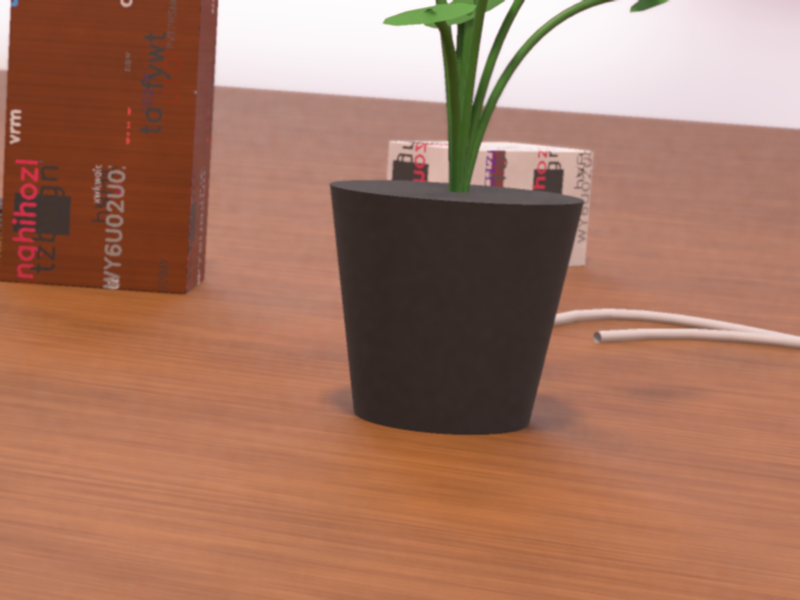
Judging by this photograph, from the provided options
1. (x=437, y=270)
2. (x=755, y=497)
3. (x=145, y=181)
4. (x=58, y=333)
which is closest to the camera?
(x=755, y=497)

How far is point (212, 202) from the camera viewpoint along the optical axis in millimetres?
1627

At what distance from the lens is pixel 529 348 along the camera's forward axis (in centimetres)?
70.2

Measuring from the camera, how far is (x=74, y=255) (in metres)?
1.030

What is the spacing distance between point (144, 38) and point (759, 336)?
1.162ft

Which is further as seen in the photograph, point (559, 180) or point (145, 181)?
point (559, 180)

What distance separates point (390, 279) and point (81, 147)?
14.96 inches

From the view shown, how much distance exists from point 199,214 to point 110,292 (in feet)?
0.234

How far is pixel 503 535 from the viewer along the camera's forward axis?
0.555 meters

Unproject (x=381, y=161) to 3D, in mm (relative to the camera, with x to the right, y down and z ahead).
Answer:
(-23, -171, 2393)

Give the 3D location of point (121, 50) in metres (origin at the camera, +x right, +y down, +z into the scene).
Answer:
(-0.146, -0.131, 1.015)

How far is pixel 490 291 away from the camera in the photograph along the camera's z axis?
0.684 meters

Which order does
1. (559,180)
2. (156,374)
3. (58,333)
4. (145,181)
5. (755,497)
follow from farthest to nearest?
(559,180) → (145,181) → (58,333) → (156,374) → (755,497)

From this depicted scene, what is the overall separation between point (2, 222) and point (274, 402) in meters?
0.344

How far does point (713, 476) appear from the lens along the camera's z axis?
2.151 ft

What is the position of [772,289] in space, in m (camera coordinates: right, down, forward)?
(0.240, -0.007, 1.243)

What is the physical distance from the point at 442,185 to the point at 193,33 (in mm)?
307

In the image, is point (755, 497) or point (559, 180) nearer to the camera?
point (755, 497)

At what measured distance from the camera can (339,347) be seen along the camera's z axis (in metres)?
0.884

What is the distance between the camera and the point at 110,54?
3.333 ft

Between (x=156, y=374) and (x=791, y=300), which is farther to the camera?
(x=791, y=300)

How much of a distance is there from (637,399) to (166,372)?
0.636ft

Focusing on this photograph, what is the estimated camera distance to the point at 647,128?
4401 millimetres
